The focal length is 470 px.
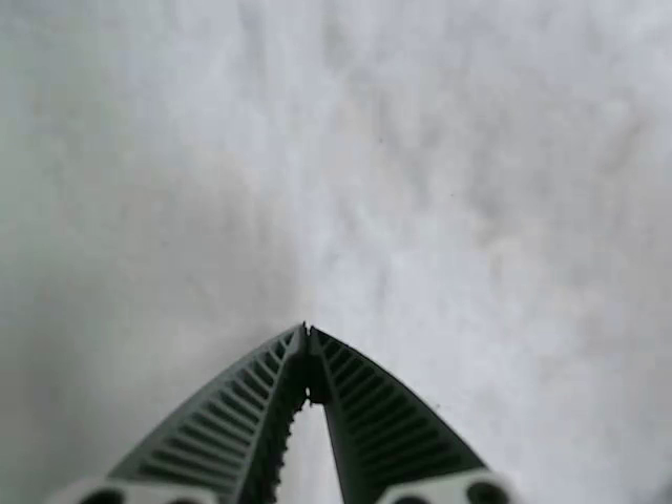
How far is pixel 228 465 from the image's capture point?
82 mm

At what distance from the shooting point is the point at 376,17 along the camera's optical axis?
0.120m

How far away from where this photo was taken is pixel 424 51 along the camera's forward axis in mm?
121

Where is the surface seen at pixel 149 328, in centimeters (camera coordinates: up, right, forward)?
(-2.3, -5.7, 14.4)

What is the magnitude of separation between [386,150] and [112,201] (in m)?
0.080

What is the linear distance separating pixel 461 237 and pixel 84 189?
108 mm

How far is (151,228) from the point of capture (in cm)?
13.7

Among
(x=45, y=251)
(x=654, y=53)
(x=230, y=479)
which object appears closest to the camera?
(x=230, y=479)

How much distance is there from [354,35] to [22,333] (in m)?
0.134

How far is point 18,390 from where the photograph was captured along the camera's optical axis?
0.153 metres

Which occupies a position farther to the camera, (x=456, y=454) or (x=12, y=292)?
(x=12, y=292)

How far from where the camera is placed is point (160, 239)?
0.138 m

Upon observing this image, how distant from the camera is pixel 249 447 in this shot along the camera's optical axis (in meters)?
0.085

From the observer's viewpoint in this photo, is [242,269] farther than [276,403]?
Yes

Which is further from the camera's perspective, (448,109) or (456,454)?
(448,109)

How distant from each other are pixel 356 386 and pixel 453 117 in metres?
0.072

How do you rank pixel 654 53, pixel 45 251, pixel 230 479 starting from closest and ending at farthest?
pixel 230 479 → pixel 654 53 → pixel 45 251

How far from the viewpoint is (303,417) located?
0.145m

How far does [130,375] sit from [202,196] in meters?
0.061

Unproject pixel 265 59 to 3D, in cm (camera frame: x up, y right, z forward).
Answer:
(5.1, -1.9, 12.5)

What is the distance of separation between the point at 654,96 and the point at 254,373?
0.118 m

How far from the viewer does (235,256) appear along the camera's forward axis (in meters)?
0.137

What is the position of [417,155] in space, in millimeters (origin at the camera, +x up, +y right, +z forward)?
(26, 21, 126)
